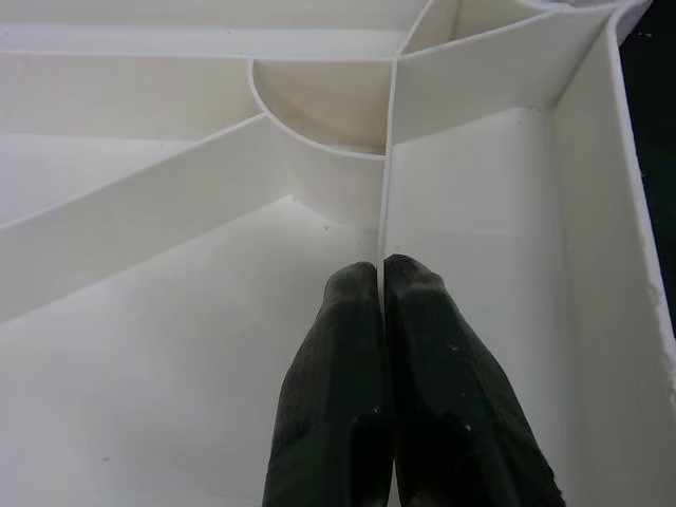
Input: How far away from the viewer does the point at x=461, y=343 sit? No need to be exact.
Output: 6 cm
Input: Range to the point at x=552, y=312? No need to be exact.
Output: 12 cm
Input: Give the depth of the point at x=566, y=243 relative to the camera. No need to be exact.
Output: 12 cm
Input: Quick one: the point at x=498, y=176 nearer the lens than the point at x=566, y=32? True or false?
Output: False
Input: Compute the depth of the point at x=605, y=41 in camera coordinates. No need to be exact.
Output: 12 cm
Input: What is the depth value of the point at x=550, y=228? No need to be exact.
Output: 13 cm
